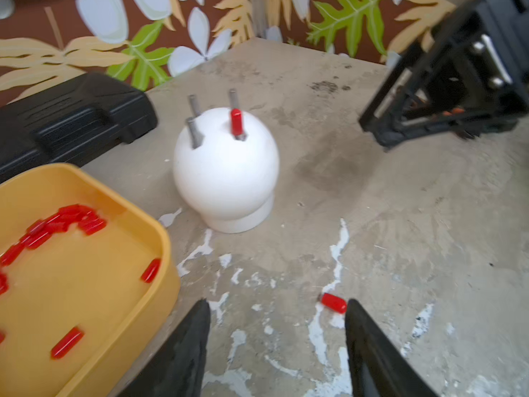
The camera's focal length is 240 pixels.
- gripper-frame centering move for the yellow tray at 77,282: 8 inches to the left, 5 inches down
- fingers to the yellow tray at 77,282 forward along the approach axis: 5 inches
